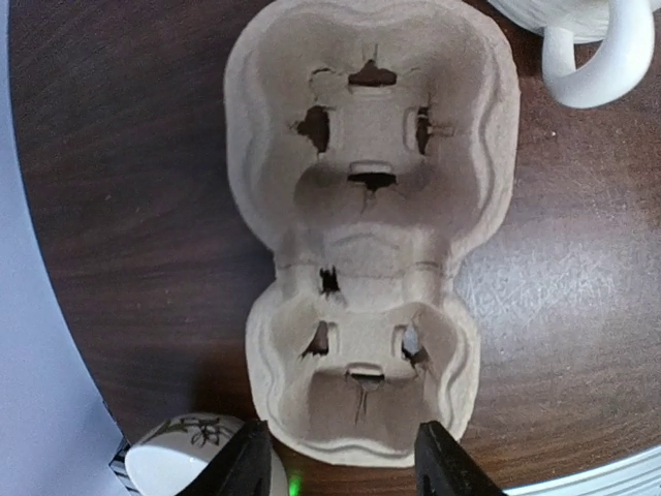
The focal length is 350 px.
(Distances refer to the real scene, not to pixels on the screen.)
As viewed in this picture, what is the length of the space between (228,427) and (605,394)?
25.8 centimetres

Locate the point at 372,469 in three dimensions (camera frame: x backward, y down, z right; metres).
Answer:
(-0.226, 0.158, 0.024)

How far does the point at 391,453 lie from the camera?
157 millimetres

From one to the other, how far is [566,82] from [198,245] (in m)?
0.19

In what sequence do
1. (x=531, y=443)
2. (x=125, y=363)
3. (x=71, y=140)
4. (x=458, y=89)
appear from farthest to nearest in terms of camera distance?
(x=125, y=363), (x=531, y=443), (x=71, y=140), (x=458, y=89)

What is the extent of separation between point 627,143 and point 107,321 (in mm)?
352

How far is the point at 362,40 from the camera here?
113 millimetres

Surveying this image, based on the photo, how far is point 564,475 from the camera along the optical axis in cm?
21.3

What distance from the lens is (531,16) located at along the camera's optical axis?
0.358 feet

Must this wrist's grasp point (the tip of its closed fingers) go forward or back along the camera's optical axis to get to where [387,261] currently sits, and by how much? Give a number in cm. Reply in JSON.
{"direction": "forward", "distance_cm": 3.5}

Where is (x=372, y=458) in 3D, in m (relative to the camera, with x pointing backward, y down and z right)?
(-0.158, 0.102, 0.017)

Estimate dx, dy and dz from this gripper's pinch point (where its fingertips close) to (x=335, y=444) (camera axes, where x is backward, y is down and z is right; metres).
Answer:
(-0.067, 0.042, -0.003)

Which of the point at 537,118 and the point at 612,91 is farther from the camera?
the point at 537,118

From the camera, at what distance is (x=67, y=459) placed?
239mm

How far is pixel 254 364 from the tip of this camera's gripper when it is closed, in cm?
7.0

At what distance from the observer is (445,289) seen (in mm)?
130

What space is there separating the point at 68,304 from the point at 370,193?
248 mm

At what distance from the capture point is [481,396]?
7.61 inches

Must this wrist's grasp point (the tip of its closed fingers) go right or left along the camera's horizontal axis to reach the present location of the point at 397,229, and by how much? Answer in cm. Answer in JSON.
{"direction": "right", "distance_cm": 2.0}

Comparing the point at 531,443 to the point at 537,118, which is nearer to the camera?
the point at 537,118

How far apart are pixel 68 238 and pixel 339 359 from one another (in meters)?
0.21

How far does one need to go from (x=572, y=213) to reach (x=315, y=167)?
134 mm

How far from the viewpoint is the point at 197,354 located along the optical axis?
211 millimetres

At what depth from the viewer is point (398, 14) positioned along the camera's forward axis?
99mm

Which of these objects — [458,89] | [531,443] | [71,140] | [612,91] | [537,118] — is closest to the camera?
[612,91]

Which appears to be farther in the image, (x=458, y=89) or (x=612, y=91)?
(x=458, y=89)

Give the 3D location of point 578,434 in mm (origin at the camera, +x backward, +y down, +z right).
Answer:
(-197, 133, 181)
